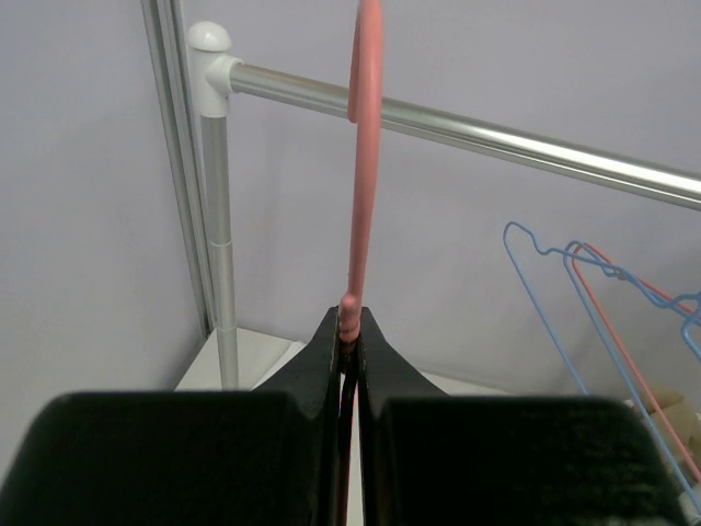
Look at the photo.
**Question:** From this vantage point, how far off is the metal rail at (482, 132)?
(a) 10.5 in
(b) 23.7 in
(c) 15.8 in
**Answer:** (a)

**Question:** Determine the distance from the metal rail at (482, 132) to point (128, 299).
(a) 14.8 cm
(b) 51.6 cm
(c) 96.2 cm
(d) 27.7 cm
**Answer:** (b)

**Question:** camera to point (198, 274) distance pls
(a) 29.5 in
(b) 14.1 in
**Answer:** (a)

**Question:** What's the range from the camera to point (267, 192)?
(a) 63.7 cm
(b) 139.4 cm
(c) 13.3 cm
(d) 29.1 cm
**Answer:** (a)

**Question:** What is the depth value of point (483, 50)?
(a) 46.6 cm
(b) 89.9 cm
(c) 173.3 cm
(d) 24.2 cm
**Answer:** (a)

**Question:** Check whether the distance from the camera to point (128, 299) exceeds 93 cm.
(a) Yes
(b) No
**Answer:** (b)

